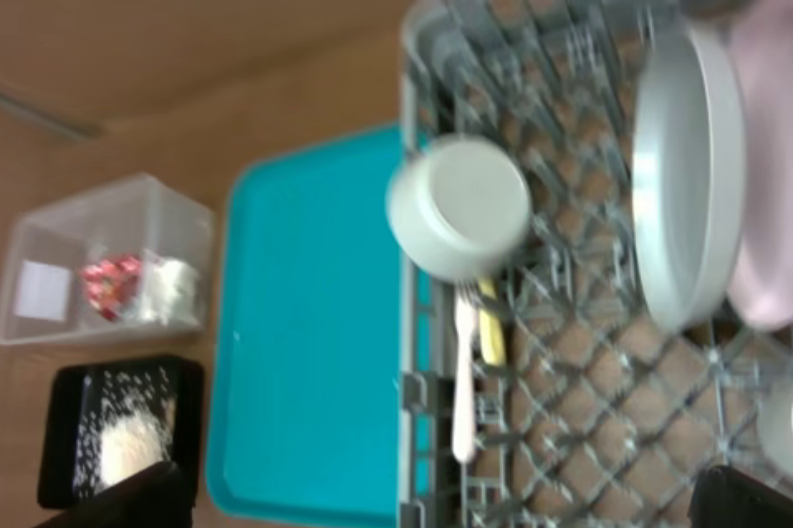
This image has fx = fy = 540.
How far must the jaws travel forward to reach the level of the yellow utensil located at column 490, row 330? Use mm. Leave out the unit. 330
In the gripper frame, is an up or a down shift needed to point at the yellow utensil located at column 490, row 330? down
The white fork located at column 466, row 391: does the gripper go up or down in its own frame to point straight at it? down
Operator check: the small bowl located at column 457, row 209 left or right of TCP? right
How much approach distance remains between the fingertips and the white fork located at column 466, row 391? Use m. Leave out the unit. 0.314
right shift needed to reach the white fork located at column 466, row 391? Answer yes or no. yes
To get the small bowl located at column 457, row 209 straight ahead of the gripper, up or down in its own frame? down
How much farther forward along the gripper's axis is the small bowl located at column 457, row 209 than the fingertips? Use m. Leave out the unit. 0.323
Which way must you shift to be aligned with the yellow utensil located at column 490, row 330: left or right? right
